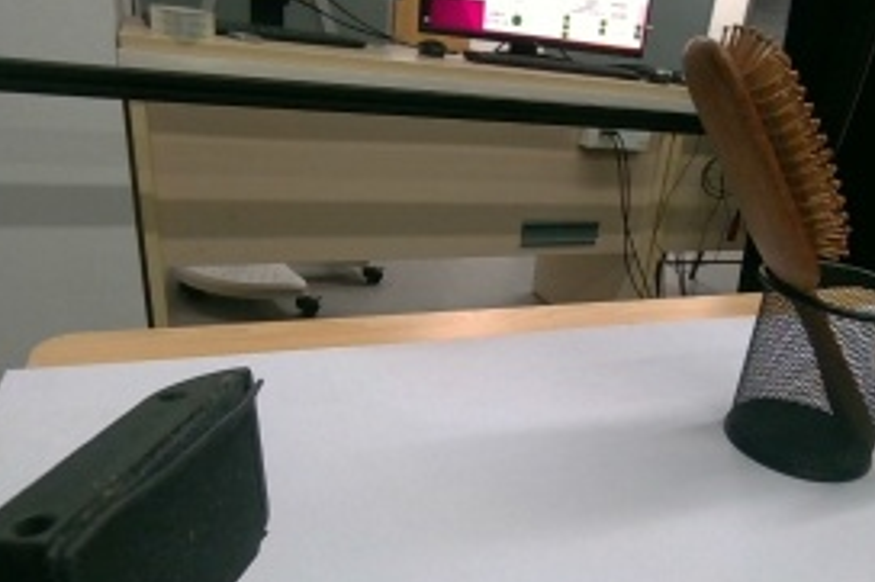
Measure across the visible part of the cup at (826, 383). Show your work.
Actual span ~ 12.6 cm
Endpoints: (804, 478), (853, 268)
Span in the image = sqrt((853 - 804)**2 + (478 - 268)**2) = 216 px
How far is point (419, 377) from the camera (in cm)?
43.1
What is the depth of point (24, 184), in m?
1.196
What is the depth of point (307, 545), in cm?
28.6
